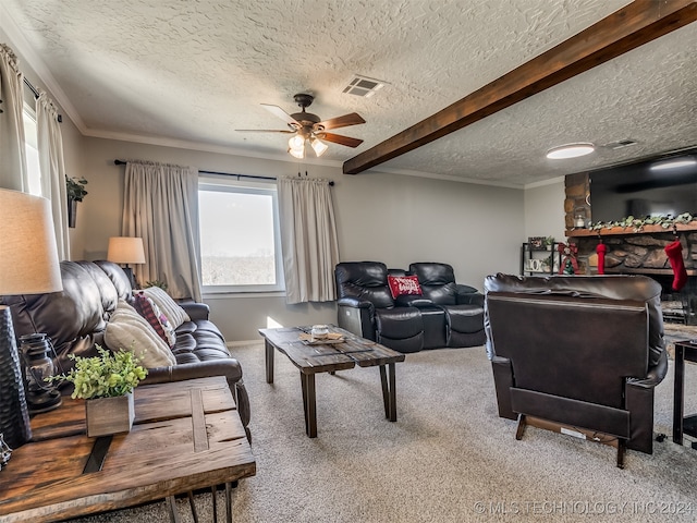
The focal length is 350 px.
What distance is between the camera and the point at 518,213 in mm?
6535

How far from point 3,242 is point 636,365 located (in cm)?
246

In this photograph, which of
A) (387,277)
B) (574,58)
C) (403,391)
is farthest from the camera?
(387,277)

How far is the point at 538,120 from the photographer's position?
11.5ft

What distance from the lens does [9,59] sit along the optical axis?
191cm

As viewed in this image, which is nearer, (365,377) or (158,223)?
(365,377)

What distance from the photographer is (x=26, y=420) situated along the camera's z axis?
3.37 feet

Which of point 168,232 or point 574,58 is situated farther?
point 168,232

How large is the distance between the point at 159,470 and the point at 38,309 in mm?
1068

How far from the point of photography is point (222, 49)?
2357mm

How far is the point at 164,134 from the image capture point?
12.9 feet

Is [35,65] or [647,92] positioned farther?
[647,92]

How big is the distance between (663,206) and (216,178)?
5.68 m

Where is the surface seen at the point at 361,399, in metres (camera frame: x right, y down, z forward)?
(0.10, 1.05, 2.70)

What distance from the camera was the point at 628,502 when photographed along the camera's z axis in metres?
1.54

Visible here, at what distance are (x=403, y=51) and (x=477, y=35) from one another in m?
0.47

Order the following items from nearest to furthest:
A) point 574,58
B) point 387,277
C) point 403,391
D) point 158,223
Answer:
point 574,58
point 403,391
point 158,223
point 387,277

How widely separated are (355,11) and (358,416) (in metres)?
2.50

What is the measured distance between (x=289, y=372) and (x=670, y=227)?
484cm

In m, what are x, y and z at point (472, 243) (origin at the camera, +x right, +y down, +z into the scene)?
(2.14, -0.31, 6.12)

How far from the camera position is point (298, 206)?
4.70m

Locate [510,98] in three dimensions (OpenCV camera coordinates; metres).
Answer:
(1.24, -1.25, 2.71)

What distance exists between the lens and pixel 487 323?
2150 millimetres
